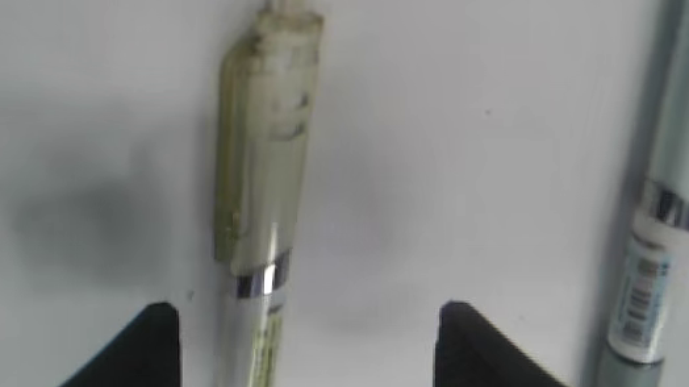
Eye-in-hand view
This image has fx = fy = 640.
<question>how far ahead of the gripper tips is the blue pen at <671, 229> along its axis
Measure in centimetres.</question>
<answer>Approx. 1.0 cm</answer>
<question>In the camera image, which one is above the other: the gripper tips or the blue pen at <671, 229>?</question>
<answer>The blue pen at <671, 229></answer>
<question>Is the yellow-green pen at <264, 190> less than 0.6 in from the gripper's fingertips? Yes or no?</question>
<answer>No</answer>
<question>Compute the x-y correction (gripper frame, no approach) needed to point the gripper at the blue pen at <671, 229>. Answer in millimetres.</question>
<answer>Right: 68 mm, up: 21 mm</answer>
